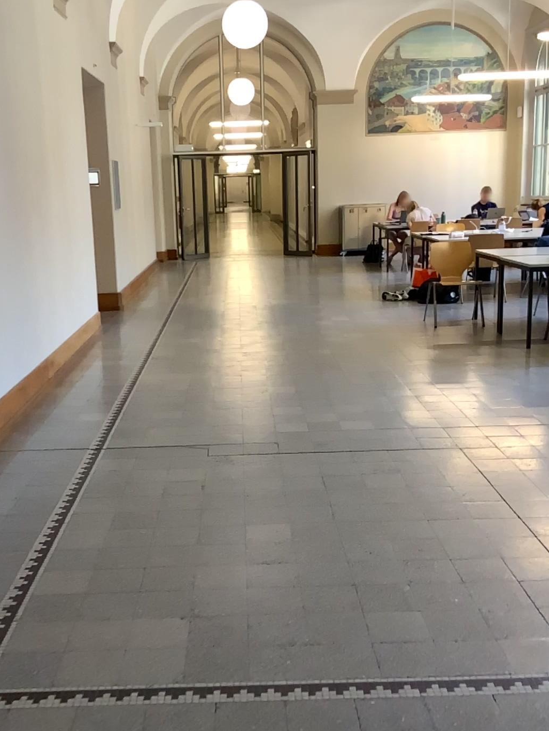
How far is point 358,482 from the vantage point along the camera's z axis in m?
4.23

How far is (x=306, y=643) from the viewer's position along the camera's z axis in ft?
9.12

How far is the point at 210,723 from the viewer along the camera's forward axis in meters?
2.37

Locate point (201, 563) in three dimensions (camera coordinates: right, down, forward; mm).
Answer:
(-288, 785, 3373)

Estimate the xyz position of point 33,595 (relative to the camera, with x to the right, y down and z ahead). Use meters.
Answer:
(-0.89, 0.85, 3.13)

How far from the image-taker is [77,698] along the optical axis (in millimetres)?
2480

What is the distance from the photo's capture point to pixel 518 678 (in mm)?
2566

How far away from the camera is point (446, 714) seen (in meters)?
2.40

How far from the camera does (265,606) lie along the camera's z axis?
3012 millimetres

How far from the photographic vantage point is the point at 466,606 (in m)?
3.00

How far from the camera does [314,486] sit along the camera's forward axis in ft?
13.7

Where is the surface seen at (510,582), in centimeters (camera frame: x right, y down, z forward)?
(87, 80, 318)
